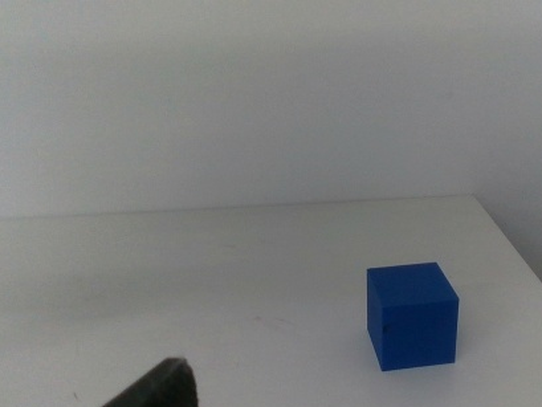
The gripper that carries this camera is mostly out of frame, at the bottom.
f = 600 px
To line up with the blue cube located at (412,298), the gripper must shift right.
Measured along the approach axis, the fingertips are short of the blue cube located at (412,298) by 24.7 centimeters.
